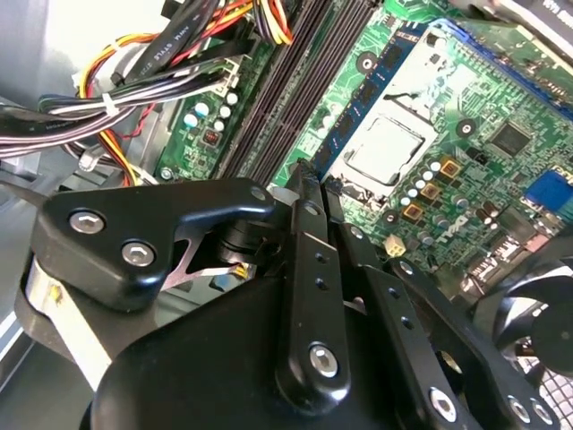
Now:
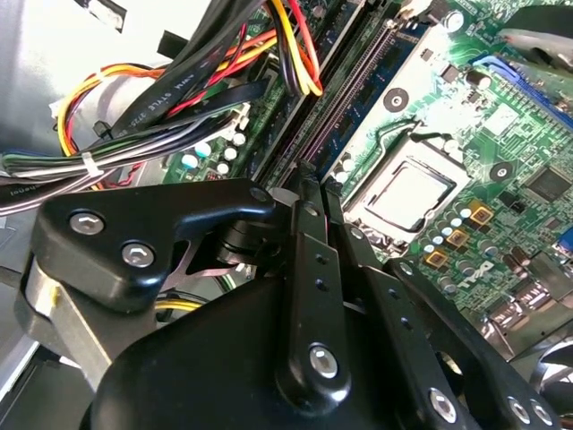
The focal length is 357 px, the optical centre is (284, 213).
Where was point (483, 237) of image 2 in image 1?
[456, 192]
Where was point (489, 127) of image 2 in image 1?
[451, 86]
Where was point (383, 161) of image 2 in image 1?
[359, 119]
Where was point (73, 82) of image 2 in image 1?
[92, 57]
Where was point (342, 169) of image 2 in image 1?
[323, 126]
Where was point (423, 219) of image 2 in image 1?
[398, 174]
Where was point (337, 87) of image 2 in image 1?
[314, 51]
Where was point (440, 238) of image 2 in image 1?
[415, 191]
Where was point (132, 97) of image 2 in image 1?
hidden
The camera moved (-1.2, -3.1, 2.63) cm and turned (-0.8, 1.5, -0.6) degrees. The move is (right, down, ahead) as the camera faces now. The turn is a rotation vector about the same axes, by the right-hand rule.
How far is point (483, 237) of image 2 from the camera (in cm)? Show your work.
Match in image 1: (456, 192)
Lens distortion: small
Without the rotation = (456, 192) rotated by (0.8, -1.5, 0.6) degrees = (445, 189)
Parallax in y = 189 − 237 = -48 px
Pixels from centre = 189 − 213 = -24 px
Depth = (focal length × move down − pixels from centre × move ahead) / parallax = (357 × (-3.1) − (-24) × 2.63) / (-48) = (-1106.7 − (-63.12)) / (-48) = -1043.58 / (-48) = 21.7 cm
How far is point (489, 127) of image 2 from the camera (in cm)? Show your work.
Match in image 1: (451, 86)
Lens distortion: small
Without the rotation = (451, 86) rotated by (0.8, -1.5, 0.6) degrees = (442, 84)
Parallax in x = 442 − 489 = -47 px
Pixels from centre = 442 − 284 = 158 px
Depth = (focal length × move right − pixels from centre × move ahead) / parallax = (357 × (-1.2) − 158 × 2.63) / (-47) = (-428.4 − 415.54) / (-47) = -843.94 / (-47) = 18.0 cm
